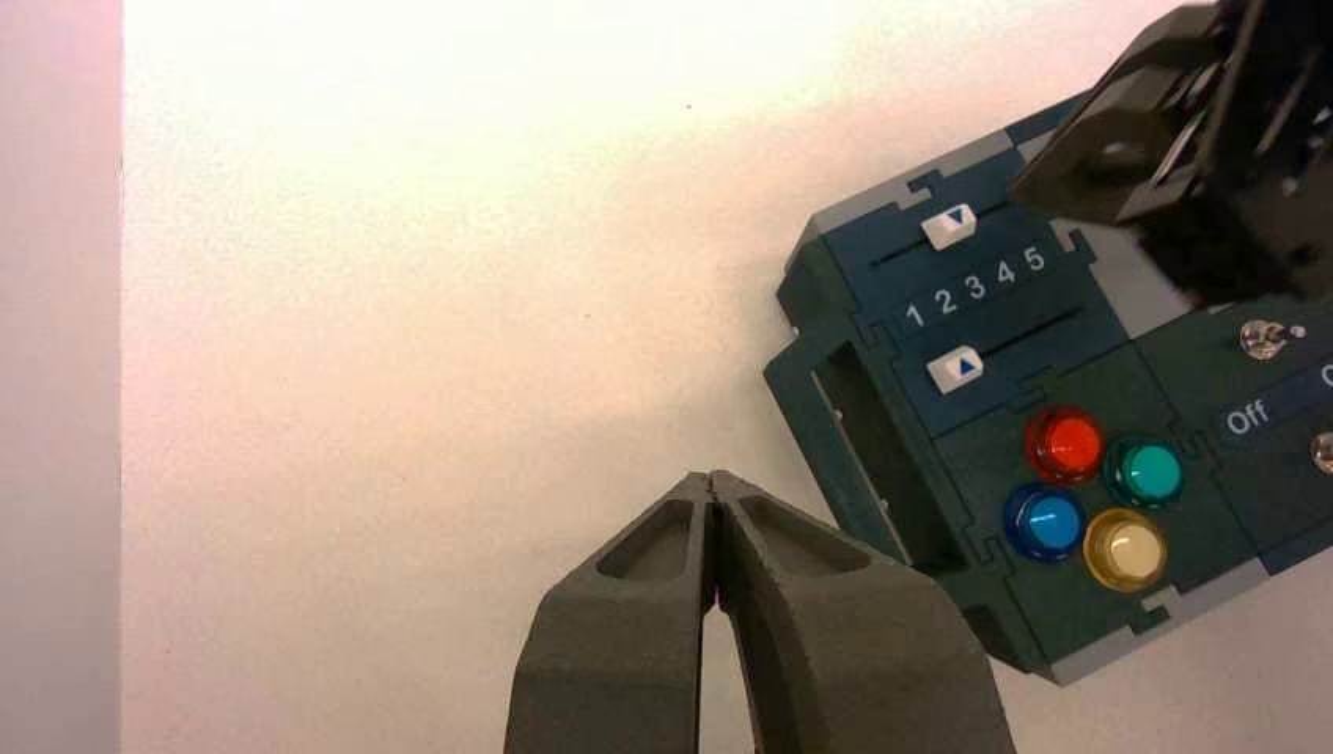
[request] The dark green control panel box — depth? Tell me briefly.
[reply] It's roughly 28.5 centimeters from the lens.
